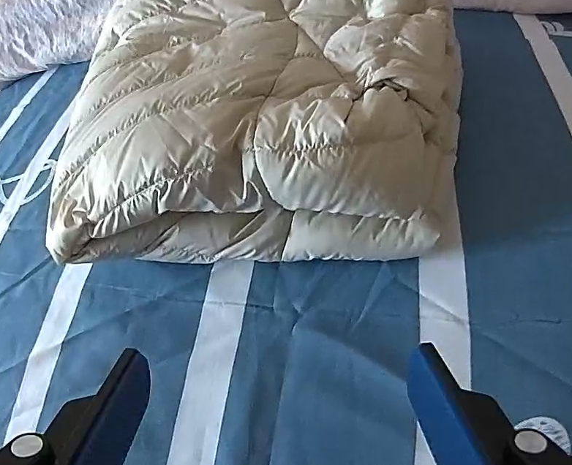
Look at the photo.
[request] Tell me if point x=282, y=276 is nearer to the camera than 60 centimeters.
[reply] Yes.
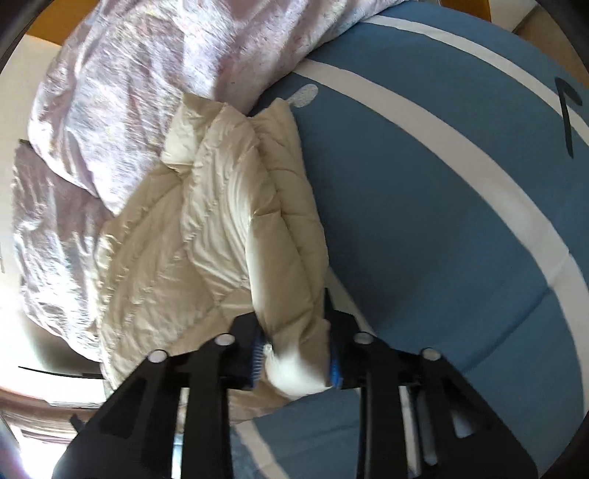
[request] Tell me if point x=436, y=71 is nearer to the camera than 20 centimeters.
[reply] Yes.
